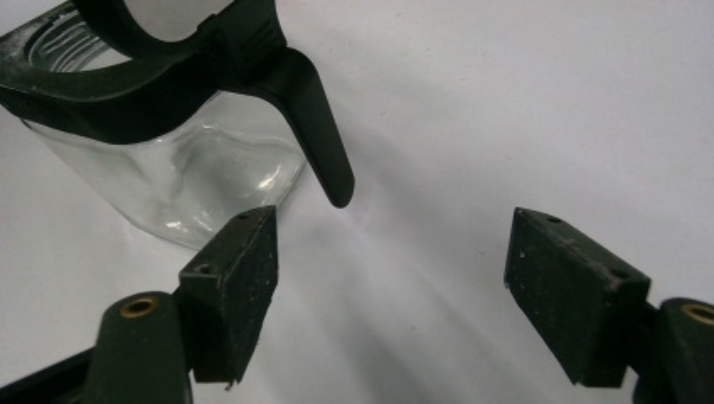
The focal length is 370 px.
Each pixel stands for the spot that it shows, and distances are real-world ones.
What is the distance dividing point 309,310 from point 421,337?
4.2 cm

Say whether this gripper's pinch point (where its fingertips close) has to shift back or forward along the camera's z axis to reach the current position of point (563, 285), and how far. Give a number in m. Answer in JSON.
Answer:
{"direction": "back", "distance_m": 0.039}

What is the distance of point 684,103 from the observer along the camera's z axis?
0.575ft

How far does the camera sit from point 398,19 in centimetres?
25.9

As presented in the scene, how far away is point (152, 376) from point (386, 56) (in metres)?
0.222

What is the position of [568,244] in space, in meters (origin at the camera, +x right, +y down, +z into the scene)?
(0.043, 0.009, 0.075)

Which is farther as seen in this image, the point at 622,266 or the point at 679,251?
the point at 679,251

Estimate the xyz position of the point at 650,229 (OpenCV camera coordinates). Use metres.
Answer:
(0.111, 0.011, 0.137)

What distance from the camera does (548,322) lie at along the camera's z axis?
0.261 ft

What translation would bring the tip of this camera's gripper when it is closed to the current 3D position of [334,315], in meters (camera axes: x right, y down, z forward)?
(-0.017, 0.035, 0.021)

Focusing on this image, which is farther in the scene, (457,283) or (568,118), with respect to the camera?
(568,118)

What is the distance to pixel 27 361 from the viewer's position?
5.37 inches

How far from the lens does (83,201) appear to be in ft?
0.603

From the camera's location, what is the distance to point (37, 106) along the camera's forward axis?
99 millimetres

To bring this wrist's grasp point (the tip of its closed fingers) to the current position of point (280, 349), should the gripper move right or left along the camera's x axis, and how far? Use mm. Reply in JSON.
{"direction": "left", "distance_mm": 36}

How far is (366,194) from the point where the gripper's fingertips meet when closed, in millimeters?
54

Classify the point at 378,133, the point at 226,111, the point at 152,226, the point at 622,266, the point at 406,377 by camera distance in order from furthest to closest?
the point at 226,111, the point at 378,133, the point at 152,226, the point at 406,377, the point at 622,266

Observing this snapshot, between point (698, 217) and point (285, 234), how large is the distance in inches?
6.37

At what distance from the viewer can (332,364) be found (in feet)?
0.403

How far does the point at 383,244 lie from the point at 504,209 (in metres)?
0.052

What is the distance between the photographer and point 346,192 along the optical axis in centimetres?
13.8

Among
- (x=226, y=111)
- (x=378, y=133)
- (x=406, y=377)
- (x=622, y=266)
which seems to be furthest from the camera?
(x=226, y=111)

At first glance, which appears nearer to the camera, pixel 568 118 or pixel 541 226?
pixel 541 226

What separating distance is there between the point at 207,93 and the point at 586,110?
0.175m

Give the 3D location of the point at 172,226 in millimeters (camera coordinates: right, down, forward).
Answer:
(-84, 11, 166)

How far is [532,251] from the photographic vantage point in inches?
3.32

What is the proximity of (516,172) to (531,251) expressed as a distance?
8.6 cm
